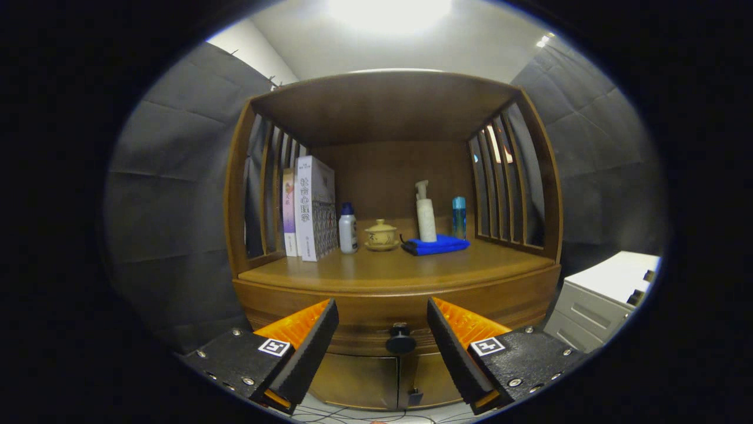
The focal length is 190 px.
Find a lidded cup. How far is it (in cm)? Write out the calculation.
Pixel: (381, 234)
Edges: (366, 232), (395, 232)
Size in pixels = 395 − 366 = 29 px
Actual size ≈ 6.8 cm
Distance = focal length × actual size / size in pixels = 190 × 6.8 / 29 = 44.6 cm
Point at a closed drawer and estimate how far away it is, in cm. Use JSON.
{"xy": [365, 321], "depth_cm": 22.2}
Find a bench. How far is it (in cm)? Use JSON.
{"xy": [394, 267], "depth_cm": 32.1}
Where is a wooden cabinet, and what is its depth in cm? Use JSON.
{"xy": [388, 306], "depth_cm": 22.2}
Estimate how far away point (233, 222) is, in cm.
25.1
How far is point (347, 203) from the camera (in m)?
0.45
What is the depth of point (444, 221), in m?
0.57
